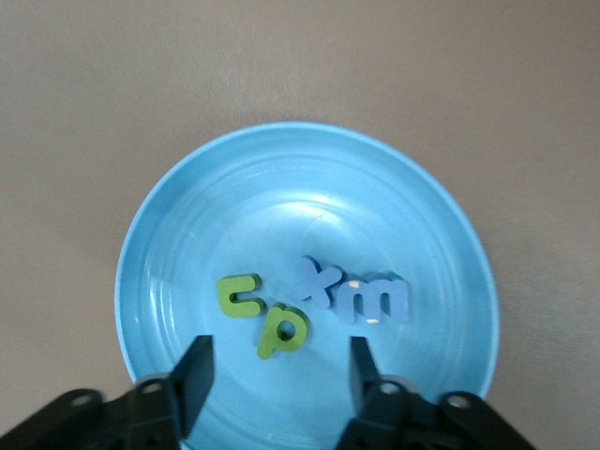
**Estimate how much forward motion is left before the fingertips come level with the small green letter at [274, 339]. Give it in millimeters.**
approximately 38 mm

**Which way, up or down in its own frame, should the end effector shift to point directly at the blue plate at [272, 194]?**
up

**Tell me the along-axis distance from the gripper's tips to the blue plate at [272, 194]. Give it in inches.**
approximately 1.6 in

